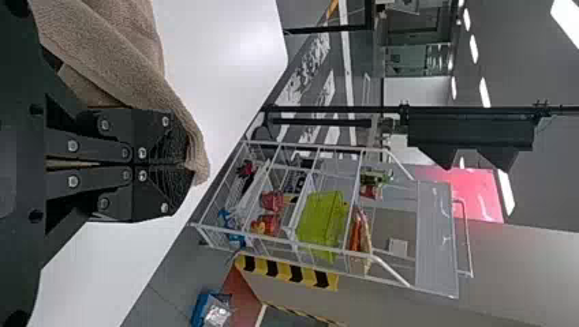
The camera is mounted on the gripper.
The point at 535,170 nearer to the lens than the point at 499,37? Answer in JSON. Answer: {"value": true}
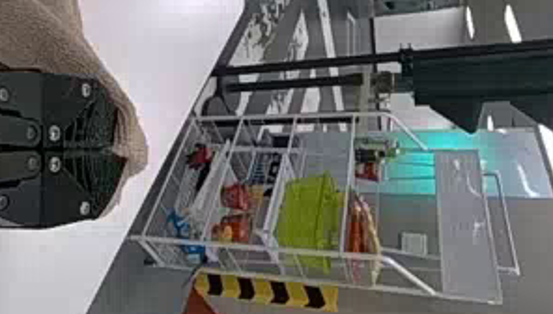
The point at 464,197 nearer to the lens than the point at 391,4? Answer in JSON. Answer: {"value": true}
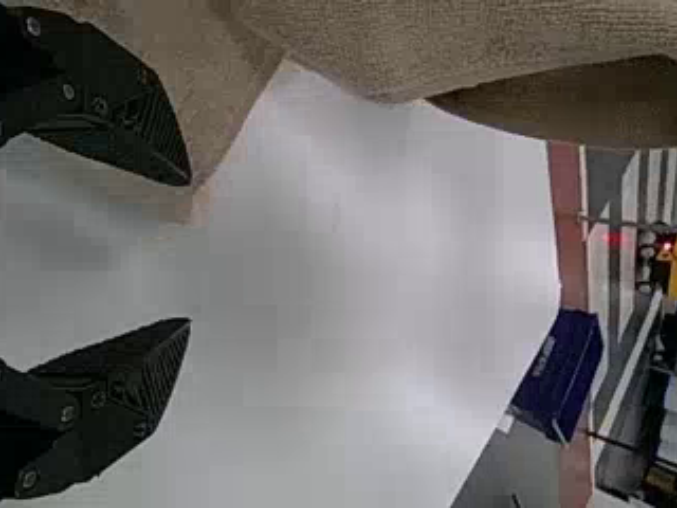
The point at 432,288 nearer to the lens than the point at 265,223? Answer in JSON. Answer: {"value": false}
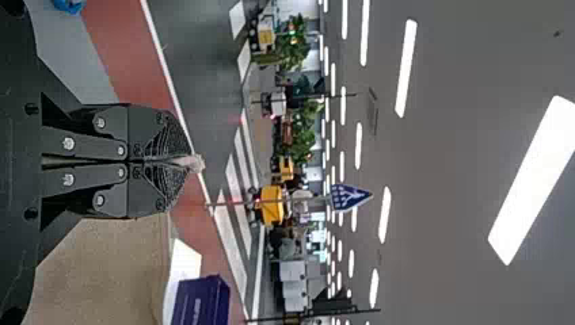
The point at 541,16 nearer to the lens than the point at 240,49? Answer in JSON. Answer: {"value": true}
